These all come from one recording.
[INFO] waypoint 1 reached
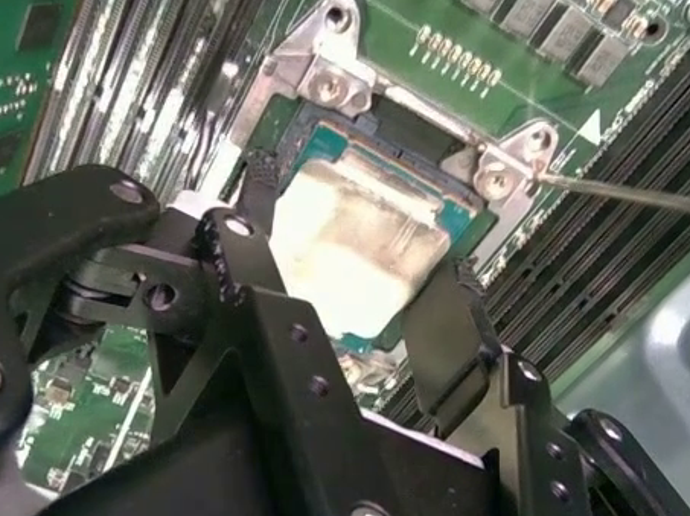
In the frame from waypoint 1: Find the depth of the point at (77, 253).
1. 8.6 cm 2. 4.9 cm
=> 1
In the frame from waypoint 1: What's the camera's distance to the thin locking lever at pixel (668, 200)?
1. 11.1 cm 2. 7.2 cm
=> 1
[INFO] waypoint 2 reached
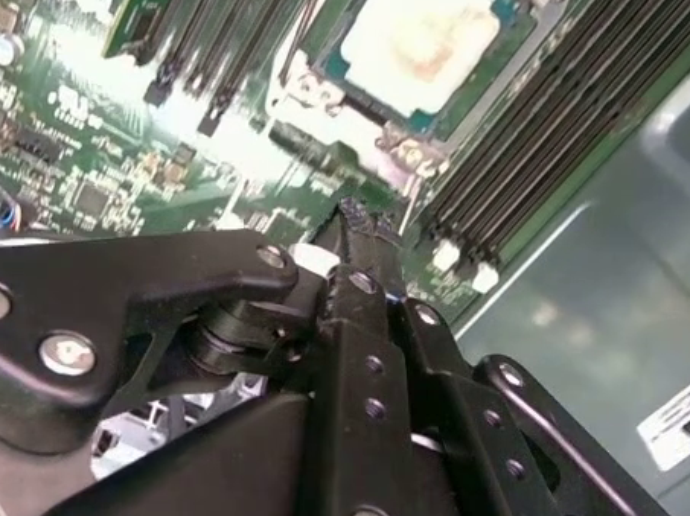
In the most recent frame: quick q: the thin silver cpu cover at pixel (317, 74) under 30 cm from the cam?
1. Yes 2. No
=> 1
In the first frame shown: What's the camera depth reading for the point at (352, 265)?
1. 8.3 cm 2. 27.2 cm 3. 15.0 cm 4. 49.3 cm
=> 3
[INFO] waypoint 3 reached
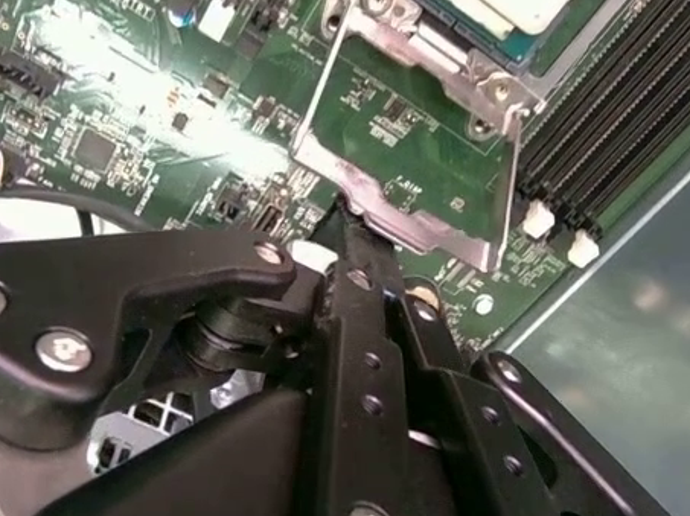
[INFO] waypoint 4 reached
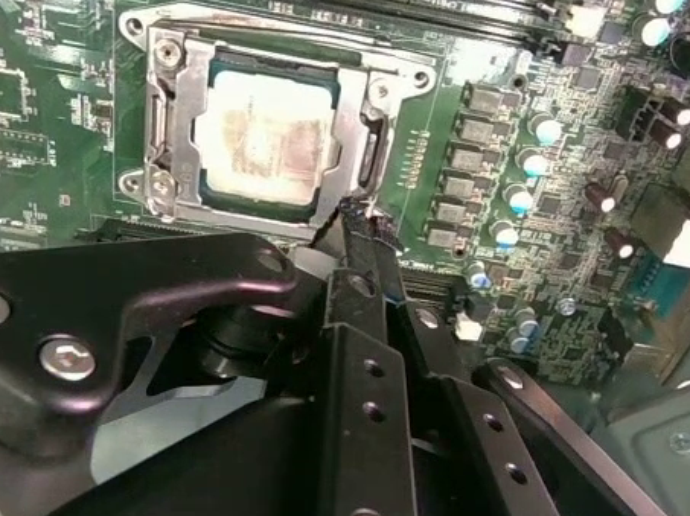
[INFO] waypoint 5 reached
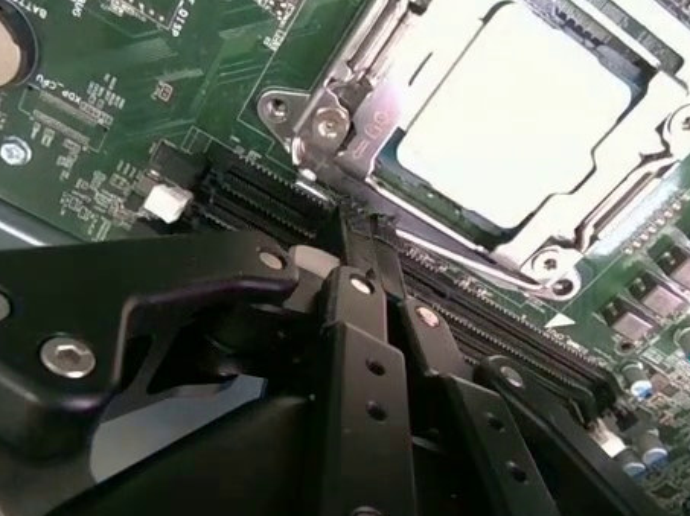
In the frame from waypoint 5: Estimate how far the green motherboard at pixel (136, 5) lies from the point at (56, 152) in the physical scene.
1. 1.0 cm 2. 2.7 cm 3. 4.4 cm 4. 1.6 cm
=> 3
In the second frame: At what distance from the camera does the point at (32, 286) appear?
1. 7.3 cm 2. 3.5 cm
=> 1
